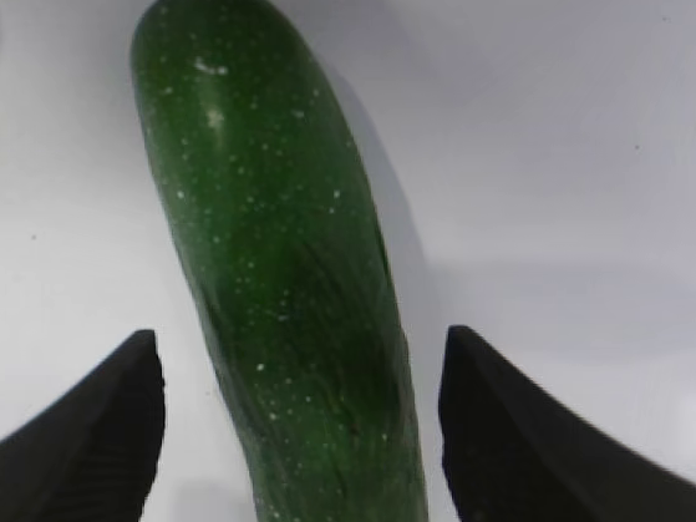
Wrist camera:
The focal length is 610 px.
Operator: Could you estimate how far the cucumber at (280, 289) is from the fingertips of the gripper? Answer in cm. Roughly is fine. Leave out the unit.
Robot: 2
